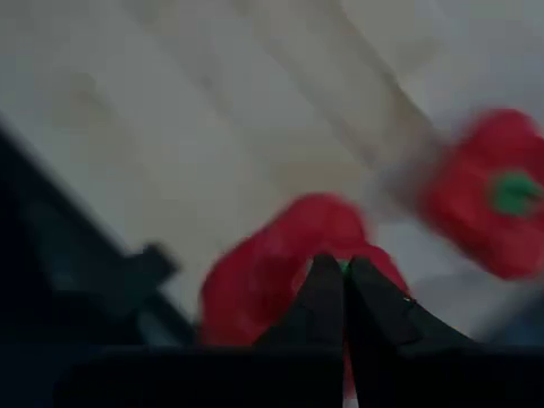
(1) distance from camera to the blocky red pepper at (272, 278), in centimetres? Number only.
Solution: 11.8
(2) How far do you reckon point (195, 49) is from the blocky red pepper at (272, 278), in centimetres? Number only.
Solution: 15.9
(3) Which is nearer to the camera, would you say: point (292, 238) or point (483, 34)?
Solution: point (292, 238)
